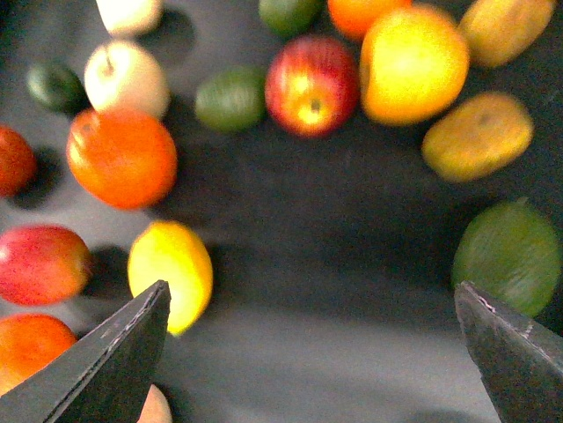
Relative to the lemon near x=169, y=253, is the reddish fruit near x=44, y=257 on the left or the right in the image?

left

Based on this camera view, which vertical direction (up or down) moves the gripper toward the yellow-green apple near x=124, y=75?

up

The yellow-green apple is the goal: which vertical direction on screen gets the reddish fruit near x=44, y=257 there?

up

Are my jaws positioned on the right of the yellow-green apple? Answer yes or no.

yes

